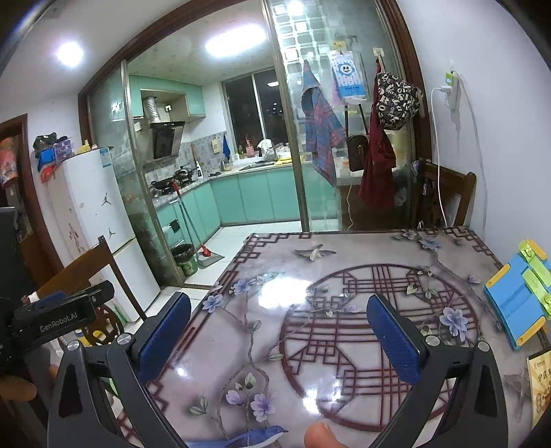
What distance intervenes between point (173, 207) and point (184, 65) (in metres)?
1.782

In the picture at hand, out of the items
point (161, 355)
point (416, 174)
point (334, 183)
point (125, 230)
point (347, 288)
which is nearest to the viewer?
point (161, 355)

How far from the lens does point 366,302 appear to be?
42.2cm

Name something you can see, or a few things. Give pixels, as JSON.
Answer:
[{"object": "blue stand", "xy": [519, 293]}]

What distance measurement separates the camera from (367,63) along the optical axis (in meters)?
0.822

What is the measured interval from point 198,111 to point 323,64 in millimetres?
2584

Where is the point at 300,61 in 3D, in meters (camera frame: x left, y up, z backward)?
(-0.132, 0.937, -0.879)

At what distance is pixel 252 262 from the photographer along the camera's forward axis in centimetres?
66.0

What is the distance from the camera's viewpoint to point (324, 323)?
1.303 feet

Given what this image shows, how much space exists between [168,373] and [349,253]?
22.30 inches

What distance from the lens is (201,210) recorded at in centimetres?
268.2

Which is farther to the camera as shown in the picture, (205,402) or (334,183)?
(334,183)

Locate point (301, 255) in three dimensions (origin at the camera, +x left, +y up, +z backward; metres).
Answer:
(-0.079, -0.070, -0.648)

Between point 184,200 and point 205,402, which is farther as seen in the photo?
point 184,200

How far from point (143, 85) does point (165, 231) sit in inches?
68.78

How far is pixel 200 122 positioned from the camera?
118.31 inches

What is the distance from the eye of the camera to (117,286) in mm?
1342

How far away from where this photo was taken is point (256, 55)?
79.59 inches
